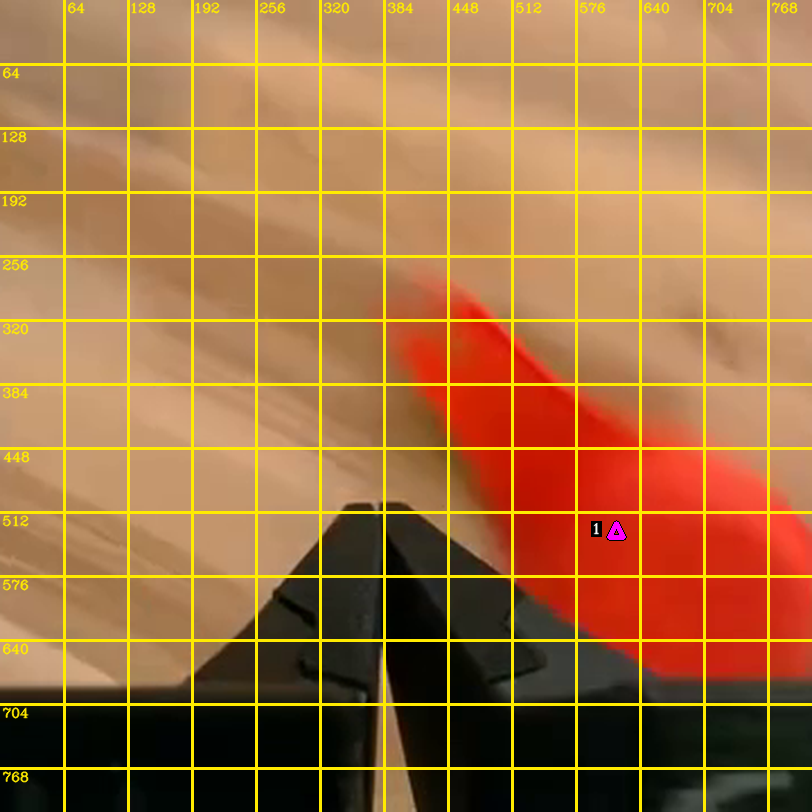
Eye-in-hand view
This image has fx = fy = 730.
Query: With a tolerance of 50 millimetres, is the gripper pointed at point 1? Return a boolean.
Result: false
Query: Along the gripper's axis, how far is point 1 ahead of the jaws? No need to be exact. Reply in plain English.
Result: That'd be 93 millimetres.
